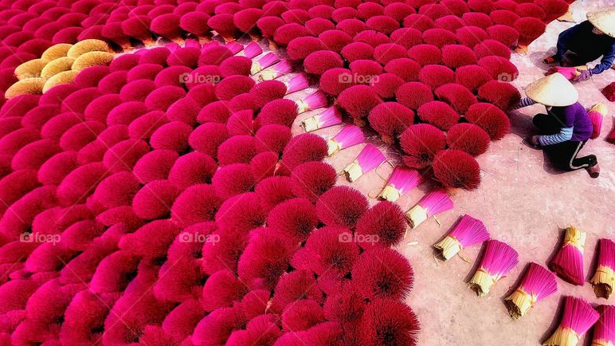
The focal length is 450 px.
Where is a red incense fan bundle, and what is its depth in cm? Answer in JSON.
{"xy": [608, 338], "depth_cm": 256.8}
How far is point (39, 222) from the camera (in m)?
2.972
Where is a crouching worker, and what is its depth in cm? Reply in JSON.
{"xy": [561, 123], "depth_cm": 330.4}
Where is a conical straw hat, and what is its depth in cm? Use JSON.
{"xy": [552, 91], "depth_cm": 319.9}
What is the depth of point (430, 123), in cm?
340.3
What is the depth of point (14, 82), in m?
4.120
